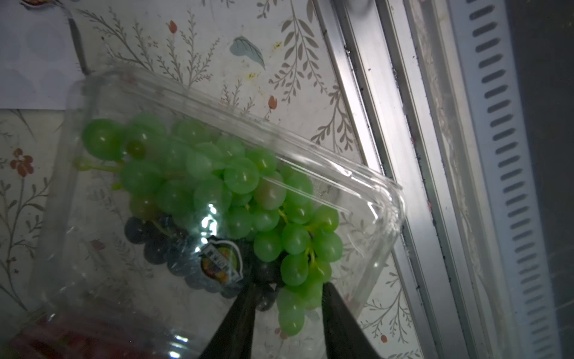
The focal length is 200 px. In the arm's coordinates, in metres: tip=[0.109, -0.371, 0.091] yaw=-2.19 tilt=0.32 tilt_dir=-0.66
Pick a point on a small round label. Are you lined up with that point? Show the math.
Small round label: pixel (221, 262)
Spot straight below the gripper: (286, 255)
Gap right in the picture ≈ -0.040 m
Gap up in the picture ≈ 0.000 m
Picture right, in the arm's axes = (cos(yaw), sin(yaw)) = (cos(-2.19), sin(-2.19)) = (-0.580, -0.814)
Picture up, in the arm's axes = (-sin(yaw), cos(yaw)) = (0.814, -0.580)
Move = gap right * picture right + gap up * picture up = -0.040 * (-0.580, -0.814) + 0.000 * (0.814, -0.580) = (0.023, 0.033) m
Goal = tip + move = (0.109, -0.371) + (0.023, 0.033) = (0.132, -0.338) m
Length of the move = sqrt(0.023^2 + 0.033^2) = 0.040 m
Lined up (within 0.02 m)? 0.040 >= 0.02, so no
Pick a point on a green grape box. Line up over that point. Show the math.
Green grape box: pixel (217, 193)
Spot straight below the gripper: (286, 255)
Gap right in the picture ≈ -0.035 m
Gap up in the picture ≈ 0.042 m
Picture right, in the arm's axes = (cos(yaw), sin(yaw)) = (cos(-2.19), sin(-2.19)) = (-0.580, -0.814)
Picture up, in the arm's axes = (-sin(yaw), cos(yaw)) = (0.814, -0.580)
Move = gap right * picture right + gap up * picture up = -0.035 * (-0.580, -0.814) + 0.042 * (0.814, -0.580) = (0.054, 0.004) m
Goal = tip + move = (0.109, -0.371) + (0.054, 0.004) = (0.163, -0.367) m
Length of the move = sqrt(0.054^2 + 0.004^2) = 0.054 m
Lined up to begin with (within 0.02 m)? 0.054 >= 0.02, so no
